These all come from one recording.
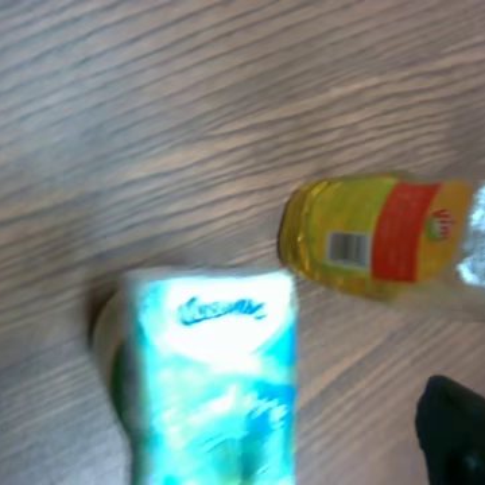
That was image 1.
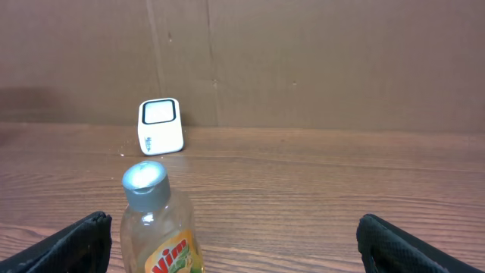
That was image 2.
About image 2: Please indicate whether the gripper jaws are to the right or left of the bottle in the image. Right
